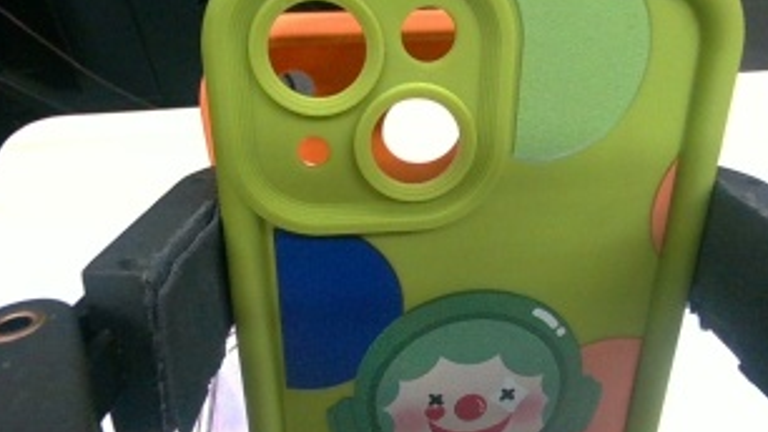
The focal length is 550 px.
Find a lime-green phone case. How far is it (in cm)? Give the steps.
Location: (475, 222)
Edges: (219, 192), (711, 192)
Apparent size = 711 − 219 = 492 px
Physical size ≈ 7.2 cm
Depth = focal length × physical size / apparent size = 550 × 7.2 / 492 = 8.0 cm
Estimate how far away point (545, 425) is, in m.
0.094
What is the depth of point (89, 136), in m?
0.324
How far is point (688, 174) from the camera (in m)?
0.080
